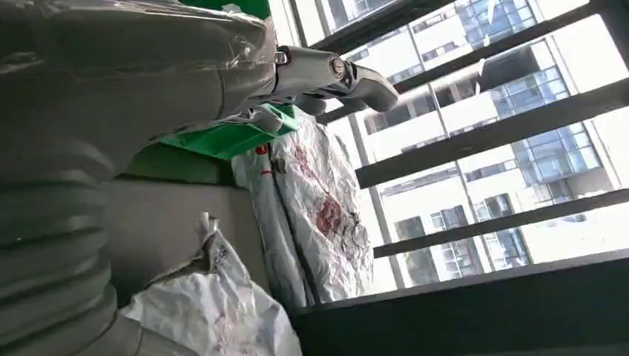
I need to know which is nearer the camera, point [348, 192] or point [603, 276].
A. point [348, 192]
B. point [603, 276]
B
I need to know which is nearer the camera, point [191, 161] or point [533, 294].
A. point [191, 161]
B. point [533, 294]
B
I need to know which is nearer the camera, point [306, 146] or point [335, 333].
A. point [306, 146]
B. point [335, 333]
B
If I drew a straight line from point [359, 281] to point [348, 192], how long would it be?
A. 7.7 cm
B. 44.8 cm
C. 24.9 cm
D. 13.8 cm
D
distance camera point [359, 281]
A. 82.7 cm
B. 43.6 cm
B
Length of the straight line joining point [306, 146] and point [191, 161]?
A. 86.5 cm
B. 187.8 cm
C. 18.3 cm
D. 39.8 cm
C
Let me check the distance from point [603, 276] to point [335, 333].
A. 19.3 cm
B. 11.5 cm
C. 6.9 cm
A
